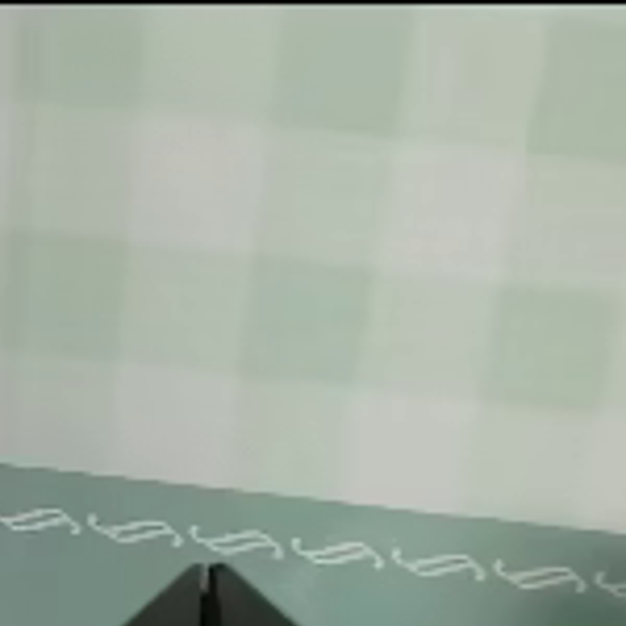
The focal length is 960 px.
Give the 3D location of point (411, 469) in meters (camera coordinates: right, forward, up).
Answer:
(0.035, 0.341, -0.055)

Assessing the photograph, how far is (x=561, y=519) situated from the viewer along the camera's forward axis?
35.4 centimetres

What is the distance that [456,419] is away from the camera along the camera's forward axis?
348 millimetres

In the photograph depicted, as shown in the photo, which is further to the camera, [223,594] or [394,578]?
[394,578]

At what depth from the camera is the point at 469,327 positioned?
0.344 meters

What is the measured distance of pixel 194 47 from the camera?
32.3 centimetres

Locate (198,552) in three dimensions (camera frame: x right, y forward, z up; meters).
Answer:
(-0.041, 0.341, -0.087)

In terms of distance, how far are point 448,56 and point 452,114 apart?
0.72 inches

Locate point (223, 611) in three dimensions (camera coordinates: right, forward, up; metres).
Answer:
(-0.015, 0.162, -0.052)

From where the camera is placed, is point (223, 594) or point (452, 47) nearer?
point (223, 594)

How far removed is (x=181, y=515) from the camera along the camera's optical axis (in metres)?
0.337

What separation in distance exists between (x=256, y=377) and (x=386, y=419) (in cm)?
4.9

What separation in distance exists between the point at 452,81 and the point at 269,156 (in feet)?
0.211

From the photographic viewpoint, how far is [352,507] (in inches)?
13.66

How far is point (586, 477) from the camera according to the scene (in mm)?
346

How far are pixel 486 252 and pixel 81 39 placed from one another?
0.504 feet

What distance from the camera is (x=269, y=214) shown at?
0.332m

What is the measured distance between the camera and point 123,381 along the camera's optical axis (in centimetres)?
33.3

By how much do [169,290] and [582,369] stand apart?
0.485 ft

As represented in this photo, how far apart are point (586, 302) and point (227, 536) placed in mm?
150
